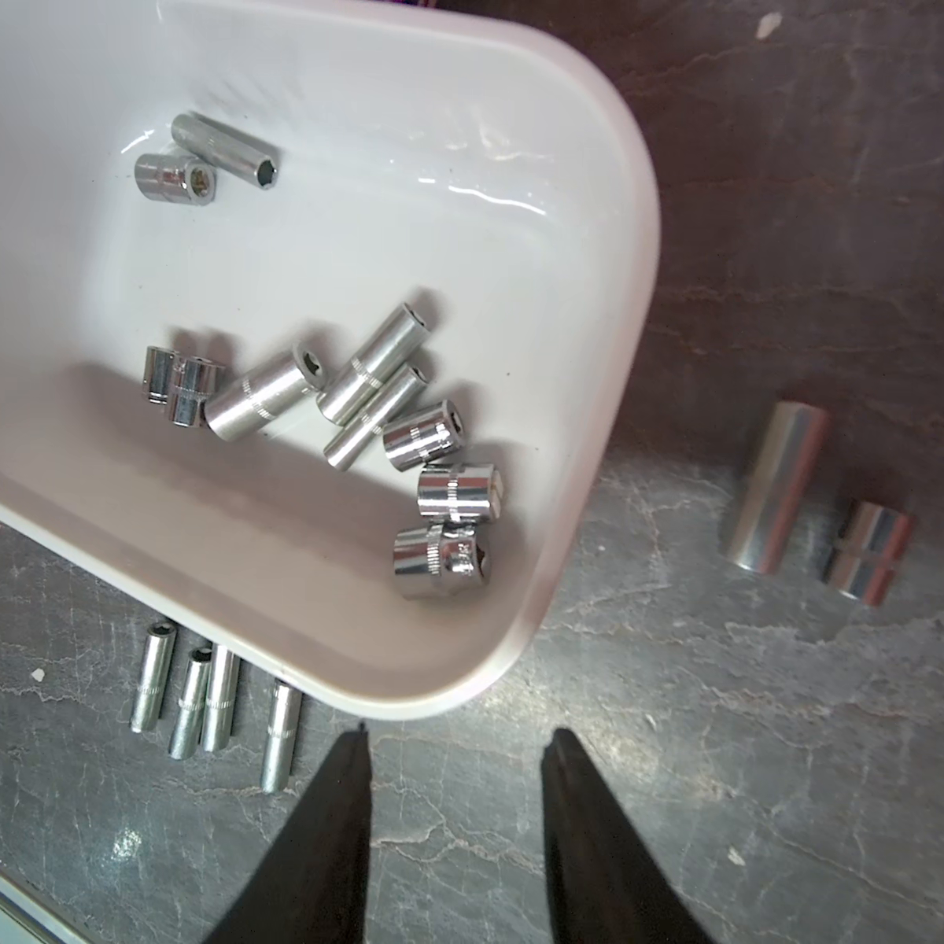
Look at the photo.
[request] Using the camera on the wrist, should the hand be nudged up or down to point right at the heaped sockets at pixel (350,403)?
[reply] up
[request] Which way, and how far, should the hand shift sideways to be centered on the heaped sockets at pixel (350,403)? Report lengths in cm.
[reply] left by 3.9
[request] What's the forward offset of the heaped sockets at pixel (350,403) from the fingertips along the tool axis? Report lengths in cm. Digits only.
[reply] 12.6
